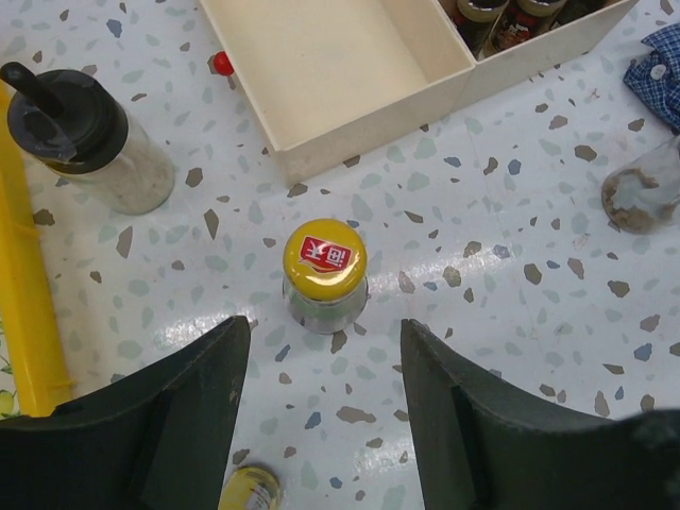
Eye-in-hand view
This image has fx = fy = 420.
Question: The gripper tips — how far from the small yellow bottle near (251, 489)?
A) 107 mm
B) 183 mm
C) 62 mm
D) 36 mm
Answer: B

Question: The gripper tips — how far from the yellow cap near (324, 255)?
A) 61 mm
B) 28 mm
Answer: B

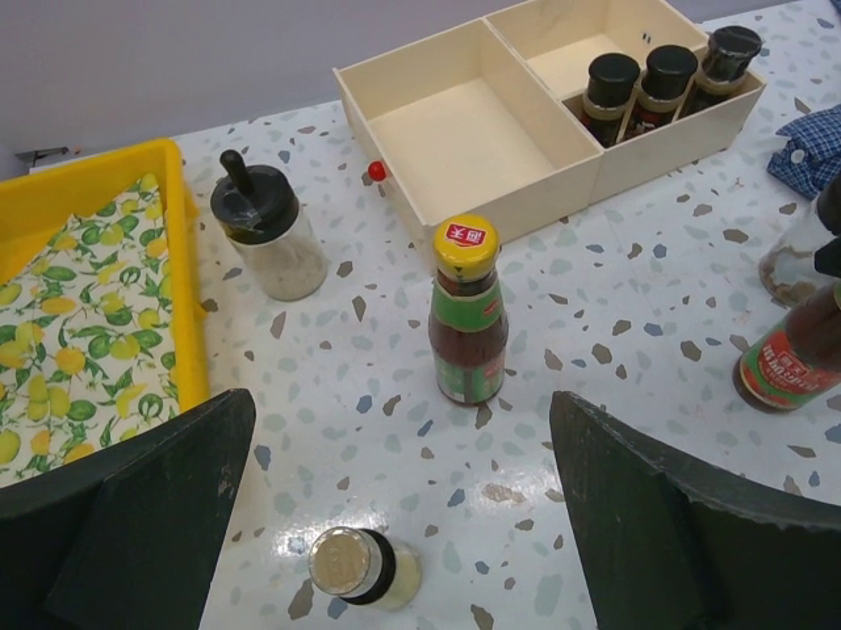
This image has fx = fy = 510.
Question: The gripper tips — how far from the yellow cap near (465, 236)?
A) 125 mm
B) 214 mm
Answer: A

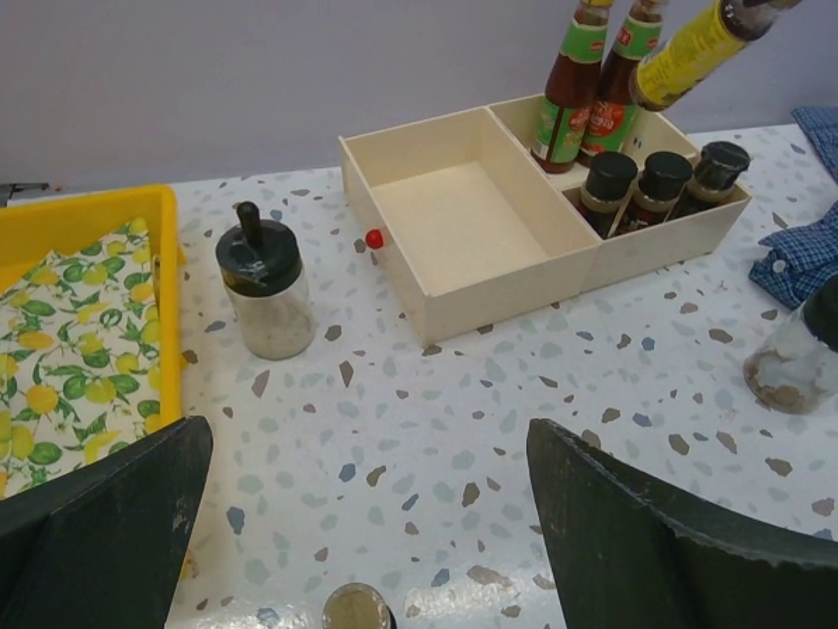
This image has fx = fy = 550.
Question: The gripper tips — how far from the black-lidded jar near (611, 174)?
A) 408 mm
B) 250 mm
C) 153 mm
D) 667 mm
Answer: A

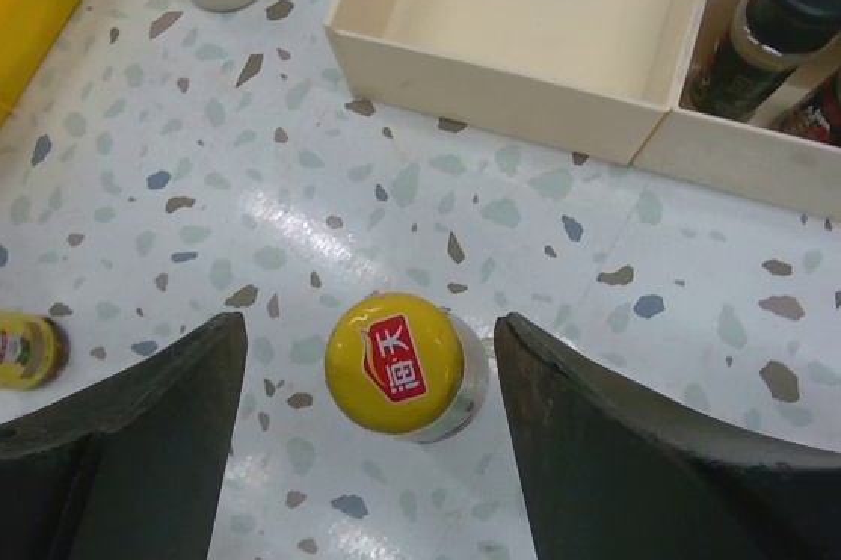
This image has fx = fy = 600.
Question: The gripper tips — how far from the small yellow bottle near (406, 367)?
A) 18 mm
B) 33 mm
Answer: A

